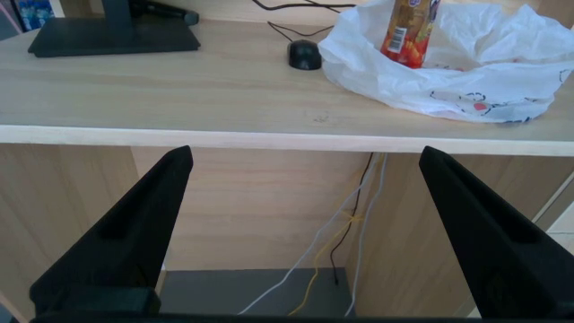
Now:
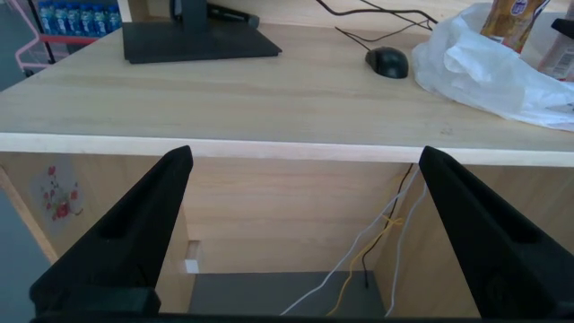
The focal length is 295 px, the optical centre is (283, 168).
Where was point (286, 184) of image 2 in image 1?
[246, 180]
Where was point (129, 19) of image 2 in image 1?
[62, 15]
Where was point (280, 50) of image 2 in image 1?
[199, 45]
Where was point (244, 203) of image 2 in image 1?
[206, 199]
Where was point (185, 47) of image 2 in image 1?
[100, 41]
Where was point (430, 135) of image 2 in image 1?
[303, 122]
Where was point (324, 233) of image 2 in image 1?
[289, 230]
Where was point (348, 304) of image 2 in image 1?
[315, 301]
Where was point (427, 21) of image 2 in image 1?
hidden
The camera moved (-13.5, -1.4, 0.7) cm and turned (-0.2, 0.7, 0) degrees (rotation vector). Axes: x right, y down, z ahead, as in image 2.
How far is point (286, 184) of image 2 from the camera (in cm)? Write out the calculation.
Same point in image 1: (246, 180)
Lens distortion: small
Corrected for the turn = (246, 180) rotated by (0.2, -0.7, 0) degrees = (242, 179)
Disparity in x = 242 − 286 = -44 px
Pixels from centre = 242 − 283 = -41 px
Depth = (focal length × move right − pixels from centre × move ahead) / disparity = (295 × (-13.5) − (-41) × 0.7) / (-44) = (-3982.5 − (-28.7)) / (-44) = -3953.8 / (-44) = 89.9 cm
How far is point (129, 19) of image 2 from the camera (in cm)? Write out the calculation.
Same point in image 1: (62, 15)
Lens distortion: small
Corrected for the turn = (62, 15) rotated by (0.2, -0.7, 0) degrees = (56, 12)
Disparity in x = 56 − 129 = -73 px
Pixels from centre = 56 − 283 = -227 px
Depth = (focal length × move right − pixels from centre × move ahead) / disparity = (295 × (-13.5) − (-227) × 0.7) / (-73) = (-3982.5 − (-158.9)) / (-73) = -3823.6 / (-73) = 52.4 cm
